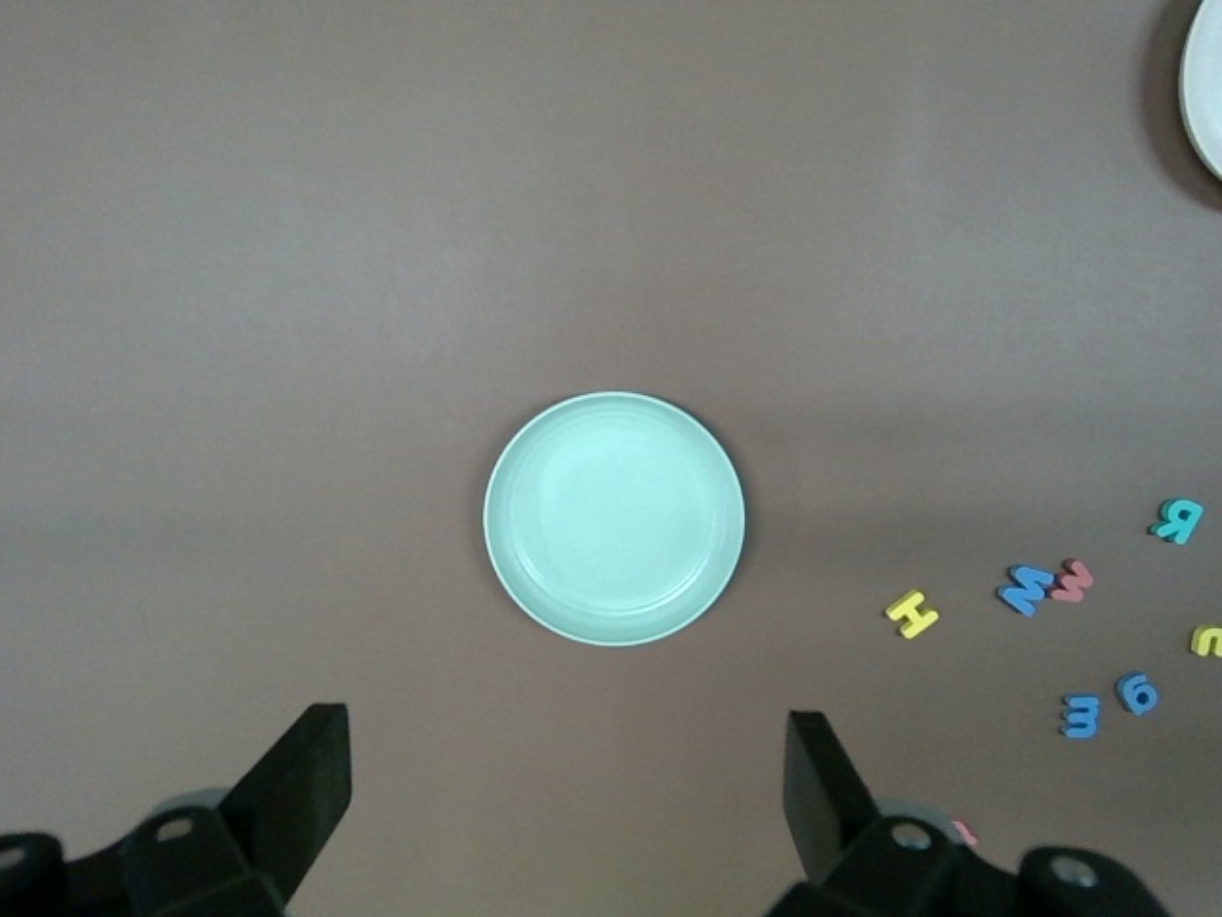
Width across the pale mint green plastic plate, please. Maybe 201 mm.
